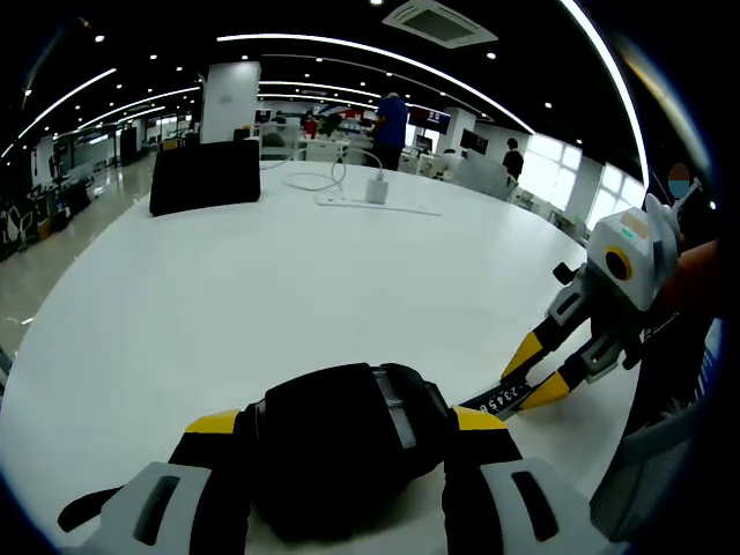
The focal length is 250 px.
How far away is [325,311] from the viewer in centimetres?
21.6

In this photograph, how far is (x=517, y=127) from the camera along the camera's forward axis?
4.228 meters

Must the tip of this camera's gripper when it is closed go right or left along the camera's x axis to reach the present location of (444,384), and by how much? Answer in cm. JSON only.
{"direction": "right", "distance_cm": 6.3}

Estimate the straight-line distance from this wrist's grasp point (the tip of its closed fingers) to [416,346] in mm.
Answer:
98

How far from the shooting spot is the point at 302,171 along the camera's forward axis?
68.6 cm

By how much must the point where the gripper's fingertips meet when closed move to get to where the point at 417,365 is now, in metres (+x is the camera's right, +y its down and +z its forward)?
(0.043, -0.001, 0.068)

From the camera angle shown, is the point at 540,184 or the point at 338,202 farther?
the point at 540,184

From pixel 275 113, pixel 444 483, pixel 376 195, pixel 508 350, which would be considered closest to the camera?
pixel 444 483

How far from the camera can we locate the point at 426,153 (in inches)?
131.57

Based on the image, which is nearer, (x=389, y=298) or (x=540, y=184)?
(x=389, y=298)

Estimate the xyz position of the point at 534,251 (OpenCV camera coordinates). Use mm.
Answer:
(471, -111, 527)

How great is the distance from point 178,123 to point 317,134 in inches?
144.15

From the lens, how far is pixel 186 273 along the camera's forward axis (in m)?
0.220

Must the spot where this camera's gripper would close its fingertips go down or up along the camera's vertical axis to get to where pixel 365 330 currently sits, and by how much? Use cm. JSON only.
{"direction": "up", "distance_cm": 2.7}

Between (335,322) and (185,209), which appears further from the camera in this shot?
(185,209)

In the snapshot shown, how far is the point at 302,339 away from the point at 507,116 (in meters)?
6.680

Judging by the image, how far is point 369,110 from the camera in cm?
504.4

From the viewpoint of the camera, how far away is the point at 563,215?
3586mm

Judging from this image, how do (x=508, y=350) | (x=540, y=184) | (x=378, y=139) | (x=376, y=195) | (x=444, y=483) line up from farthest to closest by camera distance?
(x=540, y=184) → (x=378, y=139) → (x=376, y=195) → (x=508, y=350) → (x=444, y=483)

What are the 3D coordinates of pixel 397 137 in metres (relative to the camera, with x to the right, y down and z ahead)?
(0.436, -1.738, 2.326)

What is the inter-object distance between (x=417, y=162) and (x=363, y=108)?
342.7 centimetres

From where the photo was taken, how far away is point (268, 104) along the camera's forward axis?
4.595 meters

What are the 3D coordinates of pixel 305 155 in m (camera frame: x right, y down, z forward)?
(-0.704, -1.855, 2.905)

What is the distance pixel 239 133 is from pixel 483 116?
5.900 meters

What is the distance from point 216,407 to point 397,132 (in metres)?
2.903

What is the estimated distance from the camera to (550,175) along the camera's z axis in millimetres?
3817

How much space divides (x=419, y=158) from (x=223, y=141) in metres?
3.495
